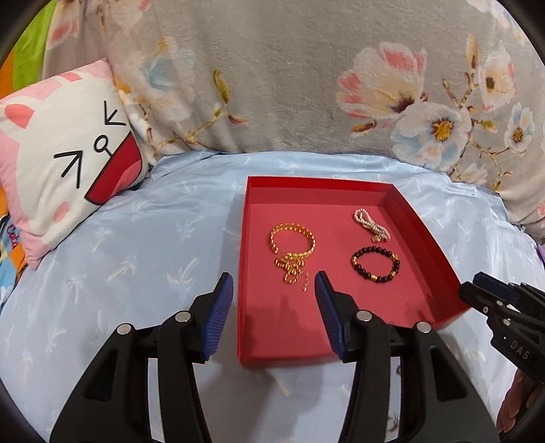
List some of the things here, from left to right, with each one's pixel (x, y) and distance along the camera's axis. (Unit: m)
- red box: [280, 323], 0.185 m
- gold bracelet: [292, 263], 0.241 m
- black bead bracelet: [358, 268], 0.235 m
- white pearl bracelet: [361, 216], 0.304 m

